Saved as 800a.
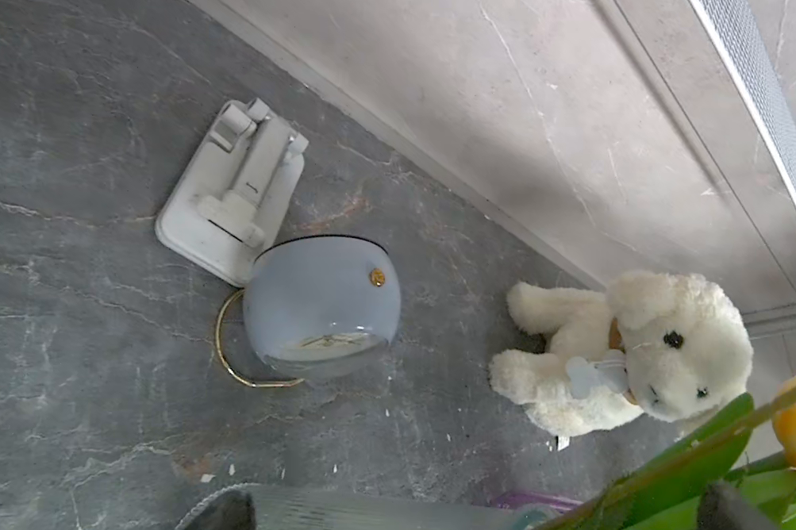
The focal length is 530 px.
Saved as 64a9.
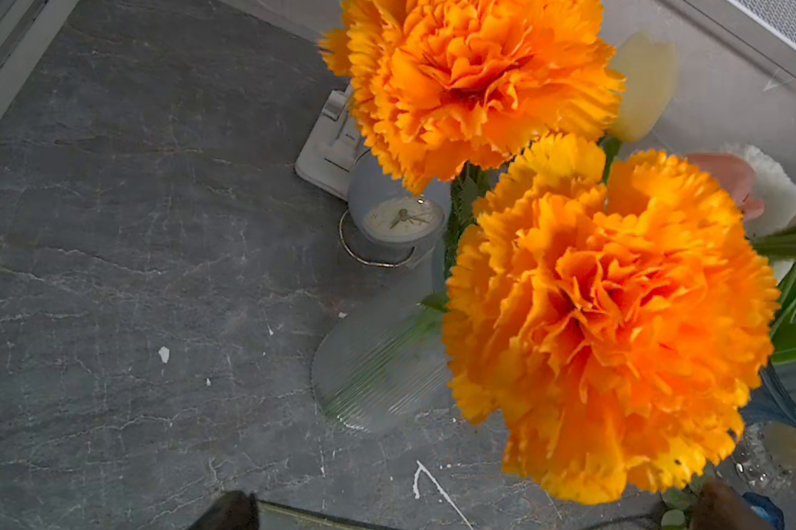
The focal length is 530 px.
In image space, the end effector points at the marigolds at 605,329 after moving up.
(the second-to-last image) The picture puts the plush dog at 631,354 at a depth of 46 centimetres.
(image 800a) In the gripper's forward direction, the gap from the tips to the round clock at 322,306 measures 17 centimetres.
